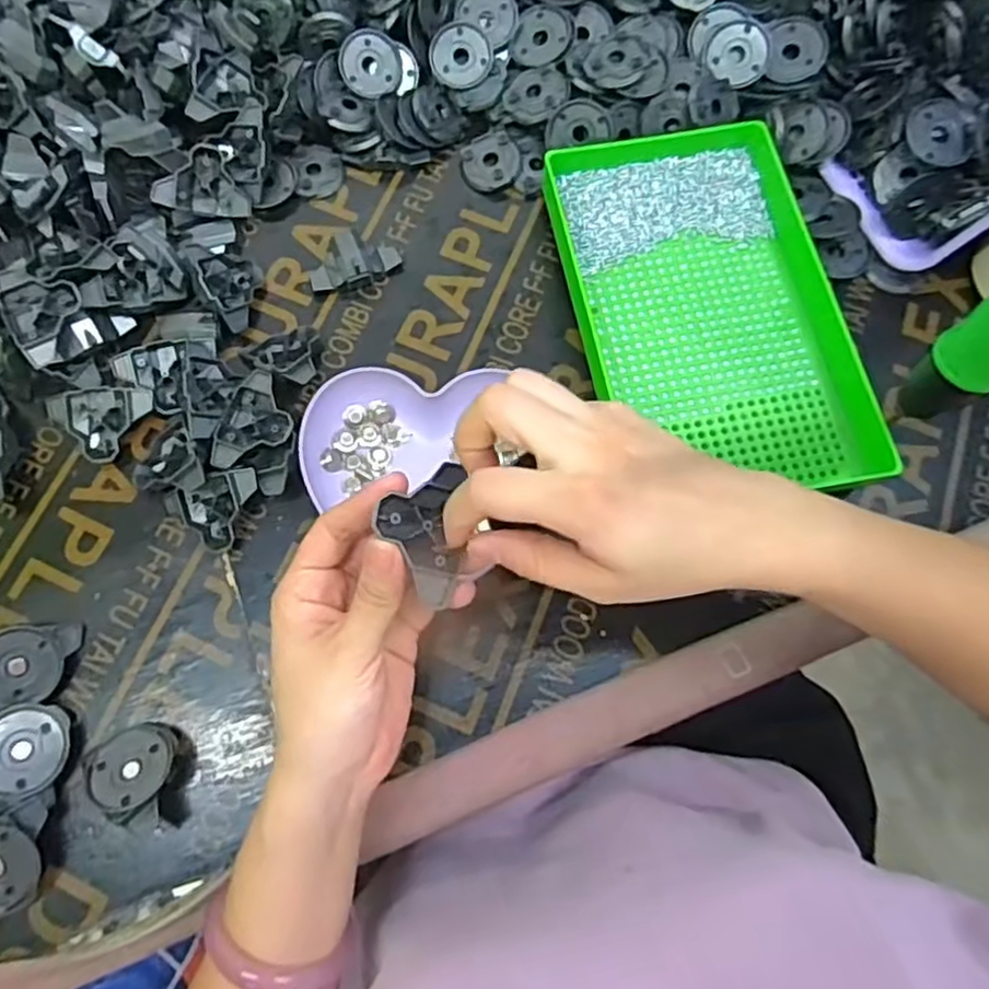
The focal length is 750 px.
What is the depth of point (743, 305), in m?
0.460
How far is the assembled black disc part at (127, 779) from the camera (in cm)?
39.5
